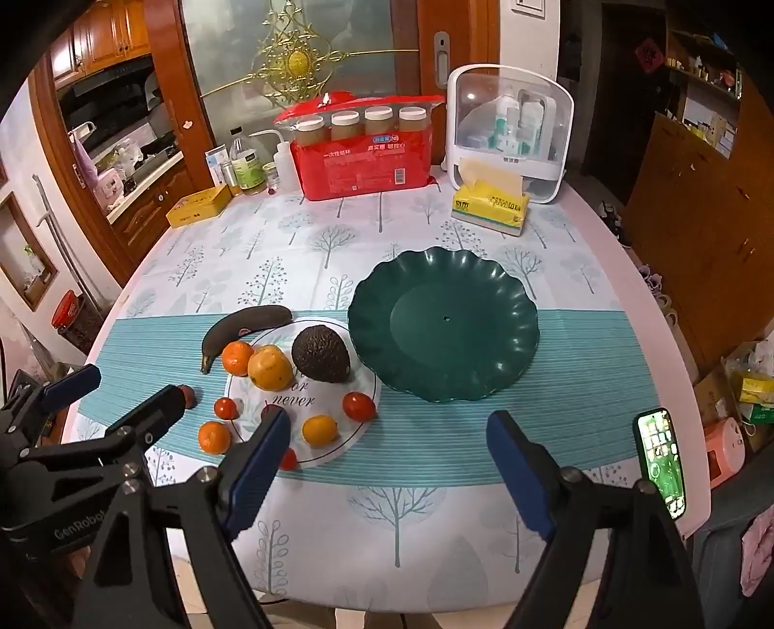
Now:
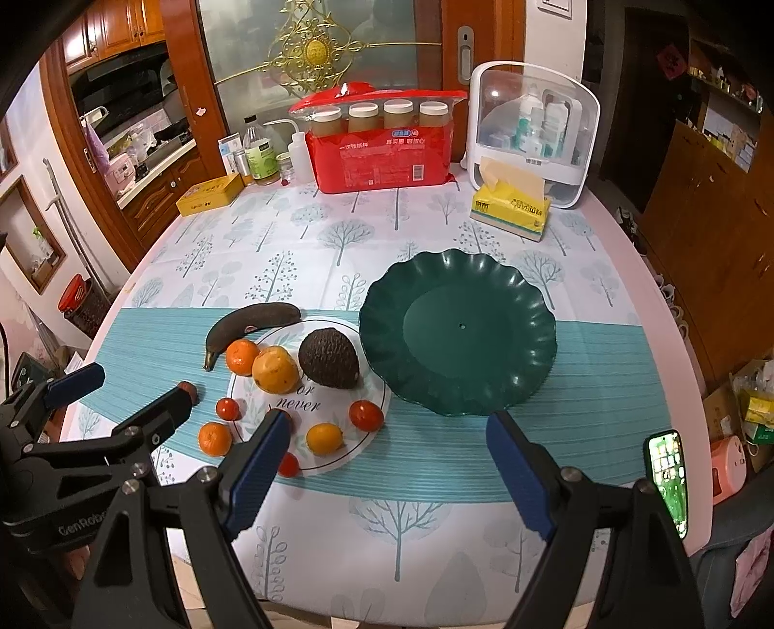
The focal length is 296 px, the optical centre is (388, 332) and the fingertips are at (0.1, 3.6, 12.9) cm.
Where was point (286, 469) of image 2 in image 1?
[285, 464]
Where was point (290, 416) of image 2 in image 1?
[286, 413]
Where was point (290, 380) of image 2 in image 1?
[285, 377]
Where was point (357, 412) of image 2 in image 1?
[350, 404]
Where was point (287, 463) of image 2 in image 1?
[287, 459]
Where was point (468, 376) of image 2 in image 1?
[454, 365]
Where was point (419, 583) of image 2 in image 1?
[420, 570]
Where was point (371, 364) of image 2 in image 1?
[361, 358]
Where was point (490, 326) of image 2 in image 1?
[474, 317]
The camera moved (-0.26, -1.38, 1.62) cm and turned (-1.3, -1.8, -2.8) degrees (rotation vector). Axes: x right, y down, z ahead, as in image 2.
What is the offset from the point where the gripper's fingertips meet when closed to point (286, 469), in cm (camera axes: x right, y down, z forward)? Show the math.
In image 1: (285, 464)
Lens distortion: too large to triangulate
Depth ≈ 25.7 cm
Right of the camera ≈ -10.0 cm
Down from the camera ≈ 13.5 cm
Offset = (right, down, depth) - fingertips = (-10.0, 13.5, 25.7) - (0.1, 3.6, 12.9) = (-10.1, 9.9, 12.8) cm
Is that point where the fingertips would close? no
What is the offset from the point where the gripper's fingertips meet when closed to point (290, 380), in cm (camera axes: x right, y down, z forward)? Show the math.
In image 1: (285, 377)
Lens distortion: small
Corrected for the turn = (285, 377) rotated by (1.3, 1.8, 2.8) degrees = (294, 365)
Shift in y = 365 - 380 = -15 px
Pixels from centre = 365 - 332 = 33 px
Depth = (focal length · move down - pixels from centre · move ahead) / shift = (296 · (-1.38) - 33 · 1.62) / (-15) = (-408.48 - 53.46) / (-15) = -461.94 / (-15) = 30.8 cm
Right of the camera ≈ -10.6 cm
Down from the camera ≈ 5.2 cm
Offset = (right, down, depth) - fingertips = (-10.6, 5.2, 30.8) - (0.1, 3.6, 12.9) = (-10.7, 1.6, 17.9) cm
Is that point where the fingertips would close? no
